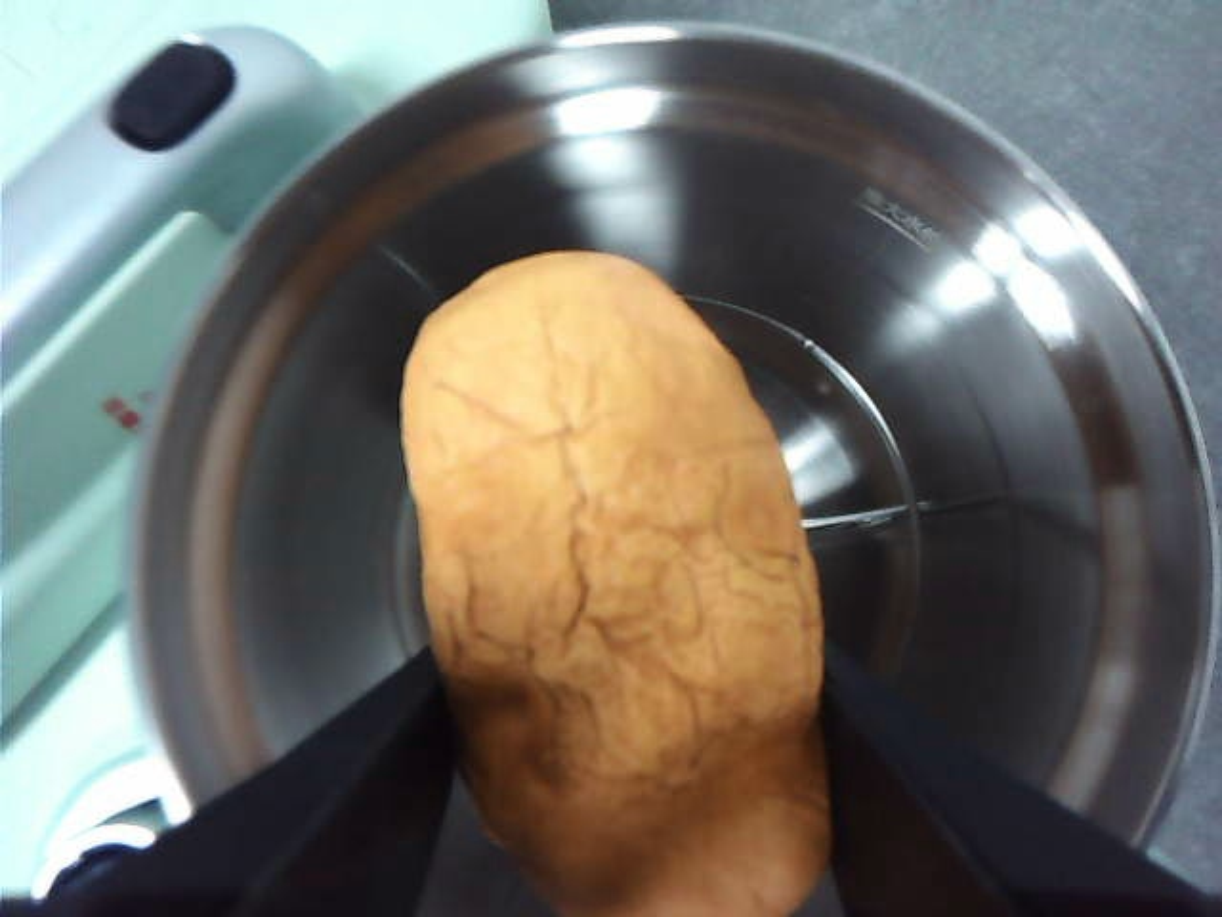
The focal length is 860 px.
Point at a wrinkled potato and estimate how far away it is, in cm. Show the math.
Location: (611, 575)
Opposite edges: (427, 617), (813, 565)
Apparent size = √((813 - 427)² + (617 - 565)²) = 389 px
True size ≈ 4.6 cm
Depth = focal length · true size / apparent size = 860 · 4.6 / 389 = 10.2 cm
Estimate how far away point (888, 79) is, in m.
0.136
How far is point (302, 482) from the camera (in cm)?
14.9
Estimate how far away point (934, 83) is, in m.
0.297
